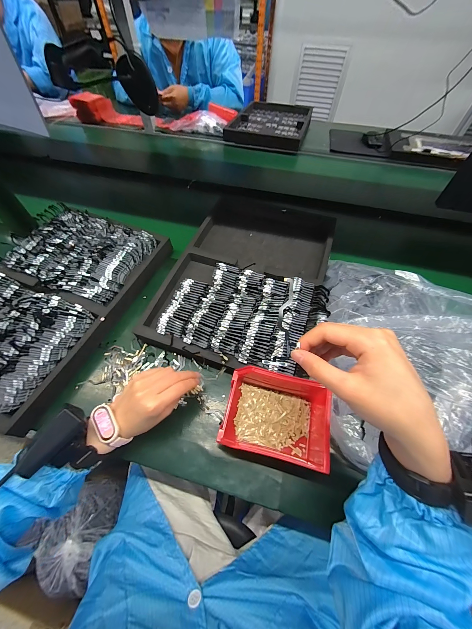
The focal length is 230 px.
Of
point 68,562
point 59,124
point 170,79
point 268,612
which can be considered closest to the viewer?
point 268,612

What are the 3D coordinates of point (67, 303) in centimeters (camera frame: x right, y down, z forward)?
(-31.4, -2.0, 43.1)

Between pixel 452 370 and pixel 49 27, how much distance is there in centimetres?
213.4

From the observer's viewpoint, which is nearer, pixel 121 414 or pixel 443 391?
pixel 443 391

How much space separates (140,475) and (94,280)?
1.402 feet

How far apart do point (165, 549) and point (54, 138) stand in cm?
149.5

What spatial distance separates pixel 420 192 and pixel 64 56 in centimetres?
113.9

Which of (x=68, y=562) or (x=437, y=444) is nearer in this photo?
(x=437, y=444)

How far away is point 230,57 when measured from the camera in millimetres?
1033

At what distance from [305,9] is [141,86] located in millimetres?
1991

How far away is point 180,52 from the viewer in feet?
3.423

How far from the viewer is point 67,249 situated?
0.496m

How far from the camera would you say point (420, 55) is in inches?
63.90

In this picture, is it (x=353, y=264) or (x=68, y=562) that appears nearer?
(x=353, y=264)

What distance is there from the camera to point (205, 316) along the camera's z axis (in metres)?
0.410

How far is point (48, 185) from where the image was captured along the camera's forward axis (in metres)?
1.087

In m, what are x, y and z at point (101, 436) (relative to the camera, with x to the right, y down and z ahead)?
(-0.166, 0.150, 0.283)

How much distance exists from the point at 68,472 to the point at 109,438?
5.3 centimetres

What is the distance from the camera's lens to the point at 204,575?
0.376 meters

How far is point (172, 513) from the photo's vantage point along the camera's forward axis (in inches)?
17.46

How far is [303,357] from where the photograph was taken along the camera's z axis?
0.661 ft

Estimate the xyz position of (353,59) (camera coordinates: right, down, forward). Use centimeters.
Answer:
(96.1, -207.9, 188.1)

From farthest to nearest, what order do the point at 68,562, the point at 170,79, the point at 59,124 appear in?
the point at 170,79 → the point at 59,124 → the point at 68,562
